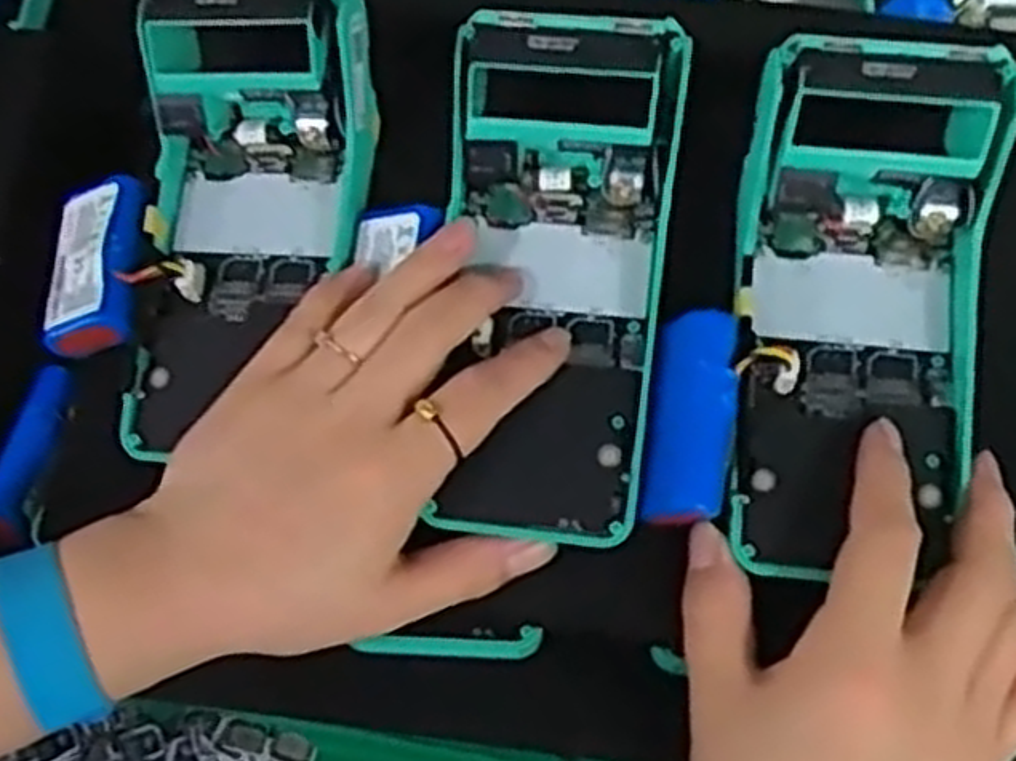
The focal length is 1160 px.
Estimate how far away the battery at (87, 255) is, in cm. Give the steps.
Endpoints: (105, 180), (84, 357)
True size ≈ 6.6 cm
Apparent size = √((105 - 84)² + (357 - 180)²) = 178 px
Distance = focal length × true size / apparent size = 1160 × 6.6 / 178 = 43.0 cm
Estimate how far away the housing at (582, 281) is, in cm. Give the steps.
Endpoints: (575, 15), (541, 541)
True size ≈ 17.9 cm
Apparent size = √((575 - 541)² + (541 - 15)²) = 527 px
Distance = focal length × true size / apparent size = 1160 × 17.9 / 527 = 39.4 cm
